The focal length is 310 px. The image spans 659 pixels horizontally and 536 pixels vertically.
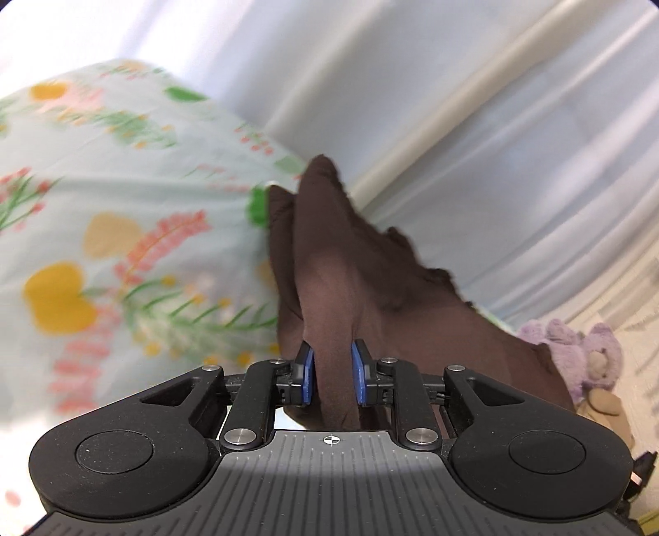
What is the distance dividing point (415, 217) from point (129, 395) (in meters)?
0.675

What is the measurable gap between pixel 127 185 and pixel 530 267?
937 millimetres

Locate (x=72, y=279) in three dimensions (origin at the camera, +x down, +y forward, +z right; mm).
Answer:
(7, 169, -192)

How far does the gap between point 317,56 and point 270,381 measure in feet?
1.917

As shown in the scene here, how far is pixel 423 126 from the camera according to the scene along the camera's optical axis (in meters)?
0.525

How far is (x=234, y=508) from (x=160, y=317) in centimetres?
20.4

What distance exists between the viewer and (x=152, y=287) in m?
0.219

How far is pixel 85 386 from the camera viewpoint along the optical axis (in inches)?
5.38

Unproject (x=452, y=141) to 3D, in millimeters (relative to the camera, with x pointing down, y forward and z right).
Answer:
(-273, 570, 260)

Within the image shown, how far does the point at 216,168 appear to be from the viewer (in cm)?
37.6

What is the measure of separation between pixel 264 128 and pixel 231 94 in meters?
0.103

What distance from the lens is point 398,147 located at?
0.567 m

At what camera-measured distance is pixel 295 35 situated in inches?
17.65

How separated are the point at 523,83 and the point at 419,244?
1.565ft

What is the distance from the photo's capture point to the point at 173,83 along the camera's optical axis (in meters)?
0.441

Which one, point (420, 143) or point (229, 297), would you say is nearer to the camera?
point (229, 297)

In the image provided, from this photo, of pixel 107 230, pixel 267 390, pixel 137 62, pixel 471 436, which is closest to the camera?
pixel 471 436

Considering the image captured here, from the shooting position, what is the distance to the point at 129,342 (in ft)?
0.586

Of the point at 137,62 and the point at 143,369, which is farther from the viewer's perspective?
the point at 137,62

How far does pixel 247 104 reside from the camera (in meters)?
0.543

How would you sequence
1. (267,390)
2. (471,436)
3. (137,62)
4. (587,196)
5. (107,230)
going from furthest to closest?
(587,196)
(137,62)
(107,230)
(267,390)
(471,436)

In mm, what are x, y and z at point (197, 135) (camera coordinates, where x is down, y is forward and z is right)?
(-202, 395, -196)
